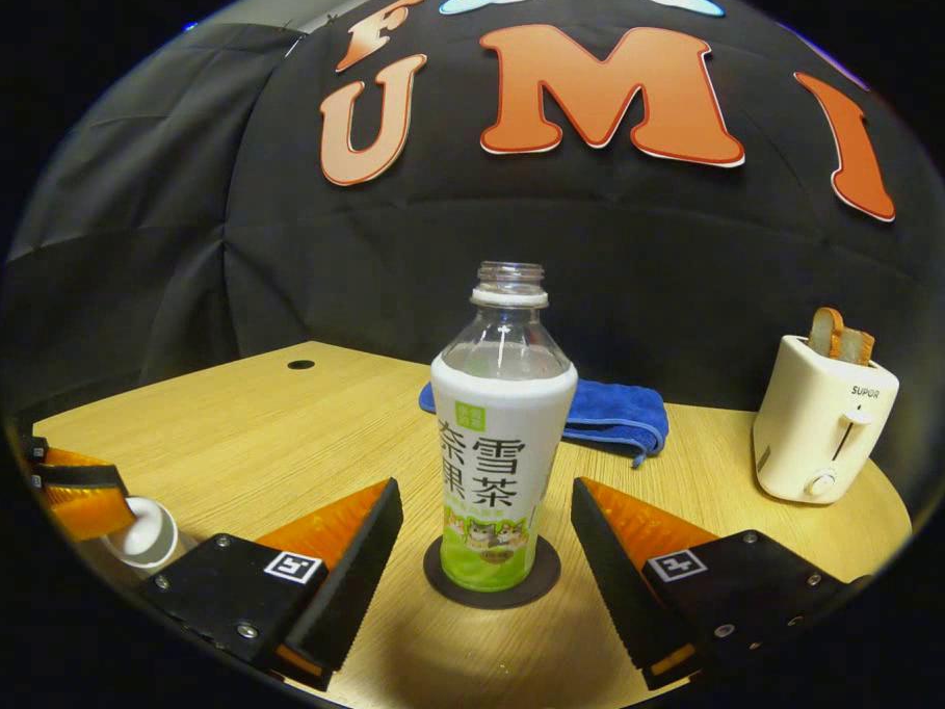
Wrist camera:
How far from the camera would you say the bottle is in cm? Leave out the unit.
11.5
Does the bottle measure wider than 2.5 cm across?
Yes
